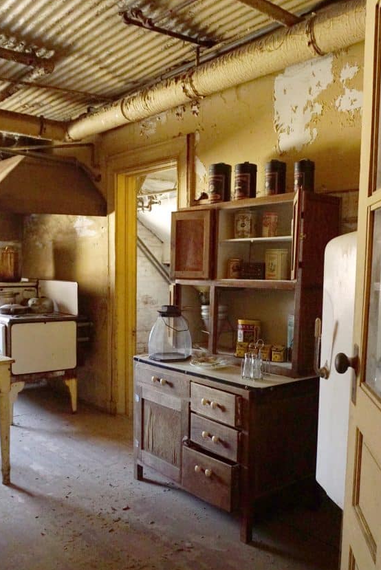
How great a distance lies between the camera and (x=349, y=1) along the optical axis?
245cm

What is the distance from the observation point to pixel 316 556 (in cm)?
223

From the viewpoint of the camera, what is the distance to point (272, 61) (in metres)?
2.81

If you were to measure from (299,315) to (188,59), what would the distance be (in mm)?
2009

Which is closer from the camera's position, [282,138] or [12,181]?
[282,138]

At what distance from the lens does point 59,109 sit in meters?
4.54

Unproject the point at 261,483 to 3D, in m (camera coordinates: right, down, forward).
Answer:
(0.35, 0.97, 2.37)

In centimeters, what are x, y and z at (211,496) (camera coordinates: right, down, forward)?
(11, 107, 244)

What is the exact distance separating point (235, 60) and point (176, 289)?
4.58 feet

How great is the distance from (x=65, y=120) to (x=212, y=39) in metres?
2.09

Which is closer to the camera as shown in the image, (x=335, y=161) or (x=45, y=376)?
(x=335, y=161)

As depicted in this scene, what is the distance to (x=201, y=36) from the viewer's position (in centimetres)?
309

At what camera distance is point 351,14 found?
241 cm

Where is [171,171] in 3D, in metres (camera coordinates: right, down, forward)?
(-0.21, -1.23, 5.55)

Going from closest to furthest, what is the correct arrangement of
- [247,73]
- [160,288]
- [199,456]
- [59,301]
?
[199,456] < [247,73] < [59,301] < [160,288]

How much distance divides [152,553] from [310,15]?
9.09ft

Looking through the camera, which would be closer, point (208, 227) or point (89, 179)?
point (208, 227)

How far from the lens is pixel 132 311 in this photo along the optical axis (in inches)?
176

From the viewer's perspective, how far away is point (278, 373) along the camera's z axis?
2.60 meters

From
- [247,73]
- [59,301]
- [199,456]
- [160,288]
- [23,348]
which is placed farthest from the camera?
[160,288]

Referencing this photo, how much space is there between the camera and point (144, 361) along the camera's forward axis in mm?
2926

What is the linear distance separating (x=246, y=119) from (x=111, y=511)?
2.47 meters

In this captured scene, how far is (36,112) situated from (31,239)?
1.57 metres
